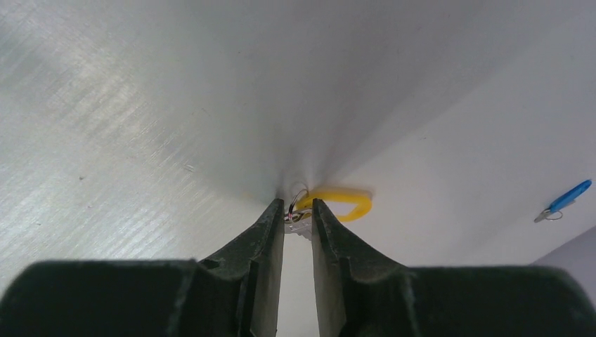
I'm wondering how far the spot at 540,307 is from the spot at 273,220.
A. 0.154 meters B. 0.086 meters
B
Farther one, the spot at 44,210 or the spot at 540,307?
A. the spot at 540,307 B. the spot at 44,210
B
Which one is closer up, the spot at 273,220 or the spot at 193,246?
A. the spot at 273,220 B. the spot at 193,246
A
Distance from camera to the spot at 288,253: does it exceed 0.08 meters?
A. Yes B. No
A
